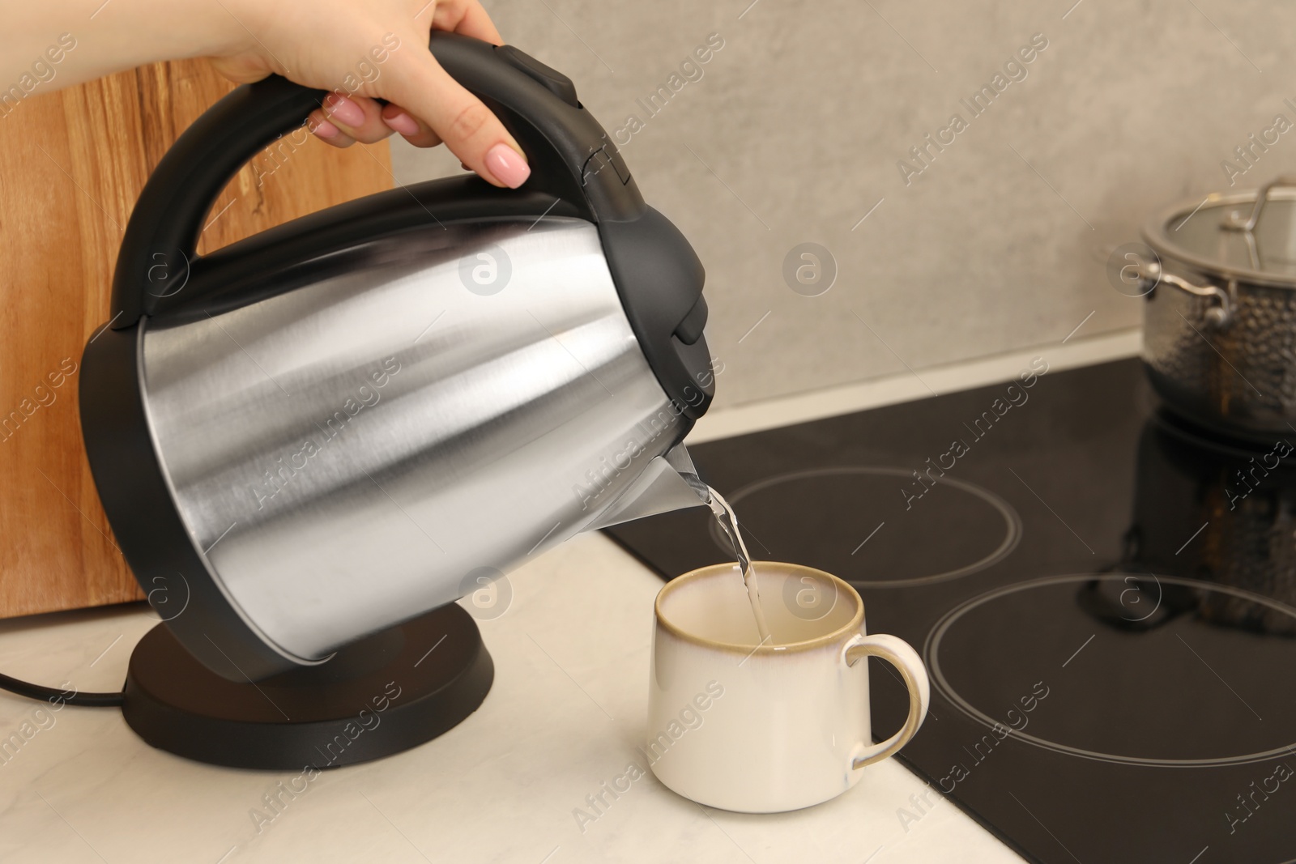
Prompt: What would you say the width of the ceramic mug at pixel (769, 688) is?
Response: Approximately 11 centimeters.

Prompt: How much length does the kettle base at pixel (314, 697) have?
Response: Approximately 16 centimeters.

Prompt: how long the beige rim of mug at pixel (762, 649) is?
Response: Approximately 8 centimeters.

Prompt: Report the longest visible dimension of the cooking zone circle at pixel (874, 526).
Response: Approximately 16 centimeters.

Prompt: Tell me how far into the scene the kettle base at pixel (314, 697) sits, measured from the camera.
Response: Approximately 79 centimeters.

Prompt: Please give distance of the beige rim of mug at pixel (762, 649) from the electric kettle at pixel (386, 380).
Response: Approximately 17 centimeters.

Prompt: Find the true width of the electric kettle at pixel (386, 380).
Response: Approximately 20 centimeters.

